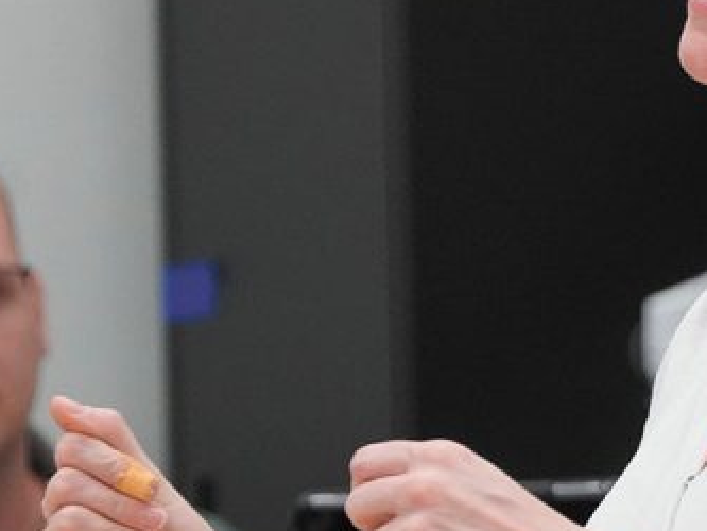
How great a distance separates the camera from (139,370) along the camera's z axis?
768 cm

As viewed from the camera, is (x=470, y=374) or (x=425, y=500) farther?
(x=470, y=374)

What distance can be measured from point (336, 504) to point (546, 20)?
3.57m

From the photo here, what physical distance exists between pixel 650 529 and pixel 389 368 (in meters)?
4.30

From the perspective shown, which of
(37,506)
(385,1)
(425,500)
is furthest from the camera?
(385,1)

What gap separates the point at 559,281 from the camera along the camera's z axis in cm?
703

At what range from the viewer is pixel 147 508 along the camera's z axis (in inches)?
103

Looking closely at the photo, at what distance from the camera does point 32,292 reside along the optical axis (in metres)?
5.21

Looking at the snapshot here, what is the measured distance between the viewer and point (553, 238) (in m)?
7.02

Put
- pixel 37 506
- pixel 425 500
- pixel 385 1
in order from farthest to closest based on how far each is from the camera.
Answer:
1. pixel 385 1
2. pixel 37 506
3. pixel 425 500

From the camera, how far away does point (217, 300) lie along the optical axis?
23.5 feet

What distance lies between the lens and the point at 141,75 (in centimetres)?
766

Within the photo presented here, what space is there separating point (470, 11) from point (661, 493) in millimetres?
4281

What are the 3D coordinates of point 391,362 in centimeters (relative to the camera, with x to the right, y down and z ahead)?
(5, 13, 698)

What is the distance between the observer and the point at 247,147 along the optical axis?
23.4 feet

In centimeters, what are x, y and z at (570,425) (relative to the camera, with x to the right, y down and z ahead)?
(30, 23, 703)

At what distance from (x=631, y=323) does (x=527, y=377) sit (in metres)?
0.18

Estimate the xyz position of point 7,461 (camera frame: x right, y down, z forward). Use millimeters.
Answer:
(-349, 198, 5075)

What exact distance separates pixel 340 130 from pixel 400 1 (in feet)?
0.66

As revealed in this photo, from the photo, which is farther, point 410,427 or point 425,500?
point 410,427

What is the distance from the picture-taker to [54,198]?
7626 mm

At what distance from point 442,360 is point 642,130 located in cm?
44

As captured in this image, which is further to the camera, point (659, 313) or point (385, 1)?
point (385, 1)
